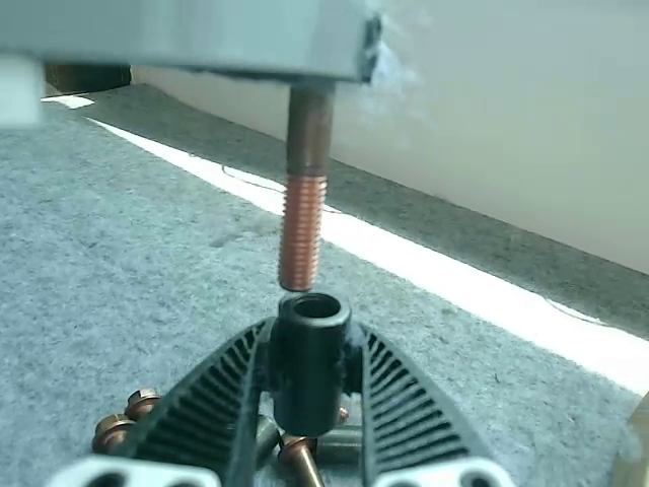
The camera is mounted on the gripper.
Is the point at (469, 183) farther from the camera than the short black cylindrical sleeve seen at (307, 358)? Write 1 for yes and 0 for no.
1
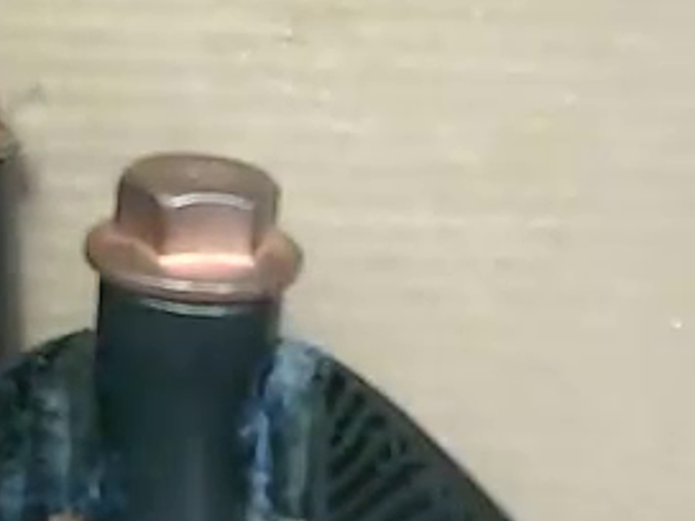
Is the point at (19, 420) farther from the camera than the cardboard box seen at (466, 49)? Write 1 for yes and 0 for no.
0
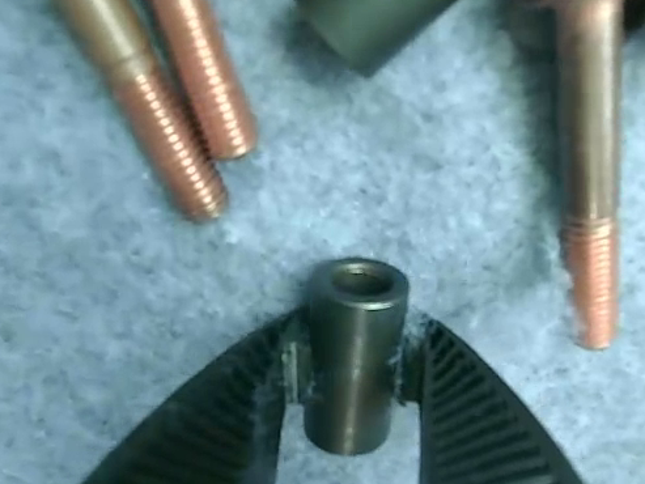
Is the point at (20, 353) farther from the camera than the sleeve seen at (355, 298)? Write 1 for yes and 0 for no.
1
